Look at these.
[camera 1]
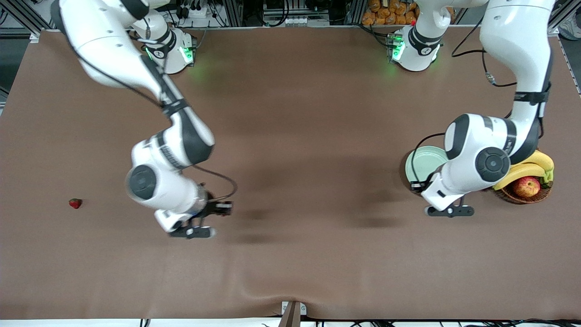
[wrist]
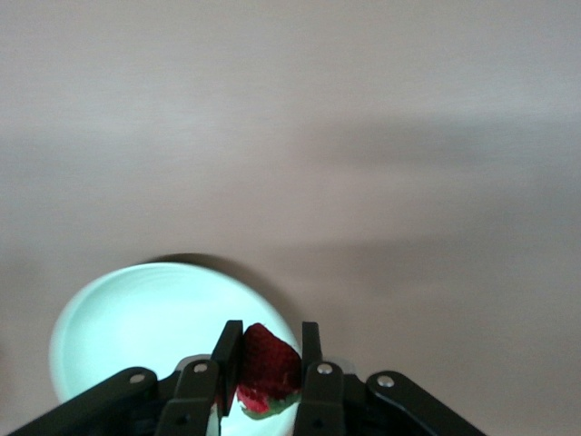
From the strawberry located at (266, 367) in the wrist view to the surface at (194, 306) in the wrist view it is 0.163 m.
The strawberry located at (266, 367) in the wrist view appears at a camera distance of 0.142 m.
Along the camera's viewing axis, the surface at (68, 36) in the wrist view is 0.246 m out.
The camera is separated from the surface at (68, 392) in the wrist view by 0.293 m.
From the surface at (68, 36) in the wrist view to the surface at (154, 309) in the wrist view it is 0.213 m.
